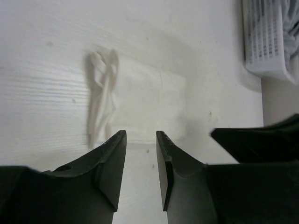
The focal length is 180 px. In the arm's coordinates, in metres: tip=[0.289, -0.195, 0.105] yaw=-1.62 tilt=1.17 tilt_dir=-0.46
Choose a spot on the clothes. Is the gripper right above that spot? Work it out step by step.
Clothes: pixel (140, 105)
Spot straight below the gripper: (89, 135)
Offset right in the picture ≈ 0.076 m
Offset up in the picture ≈ 0.046 m
Picture right, in the arm's axes = (cos(yaw), sin(yaw)) = (cos(-1.62), sin(-1.62)) = (-0.049, -0.999)
Picture up, in the arm's axes = (-sin(yaw), cos(yaw)) = (0.999, -0.049)
Move = offset right × picture right + offset up × picture up = 0.076 × (-0.049, -0.999) + 0.046 × (0.999, -0.049) = (0.042, -0.078) m
Goal = tip + move = (0.289, -0.195) + (0.042, -0.078) = (0.331, -0.273) m
Length of the move = √(0.042² + (-0.078)²) = 0.089 m
Lined up (within 0.02 m)? 0.089 ≥ 0.02, so no
